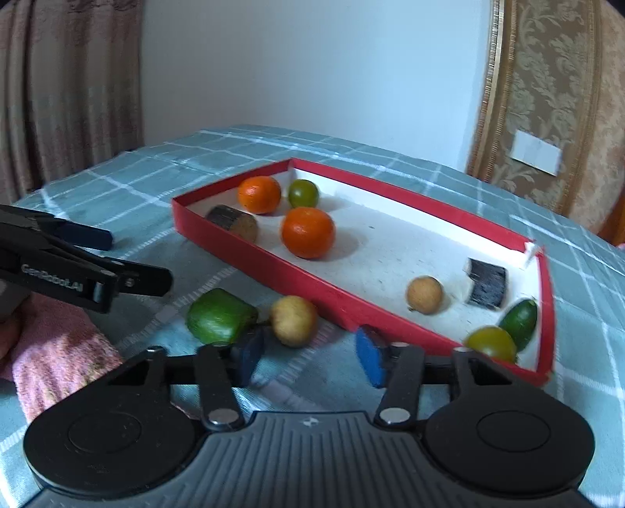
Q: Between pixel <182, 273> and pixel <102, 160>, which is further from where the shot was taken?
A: pixel <102, 160>
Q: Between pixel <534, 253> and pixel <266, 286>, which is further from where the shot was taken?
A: pixel <534, 253>
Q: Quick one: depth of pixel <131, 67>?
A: 81 cm
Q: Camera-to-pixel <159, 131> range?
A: 101 cm
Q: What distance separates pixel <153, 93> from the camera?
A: 92 cm
